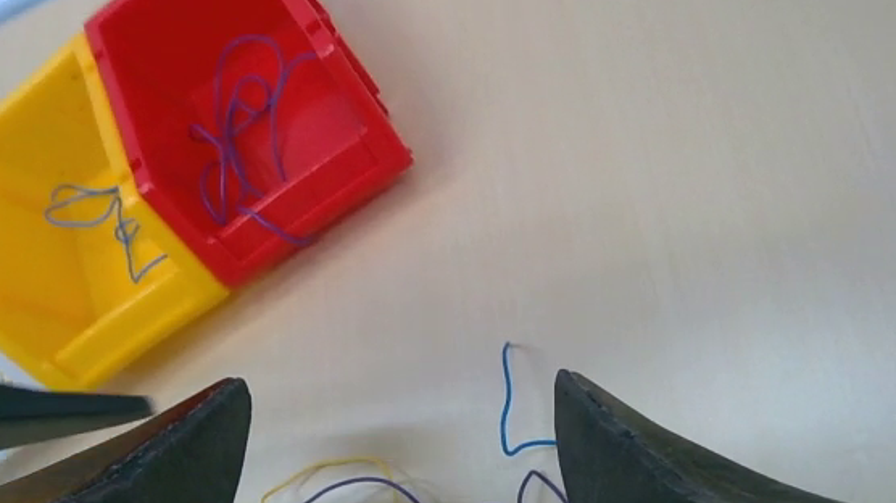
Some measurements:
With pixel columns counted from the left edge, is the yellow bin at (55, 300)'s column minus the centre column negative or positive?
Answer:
negative
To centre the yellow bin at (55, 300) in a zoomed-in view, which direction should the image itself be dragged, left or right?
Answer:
right
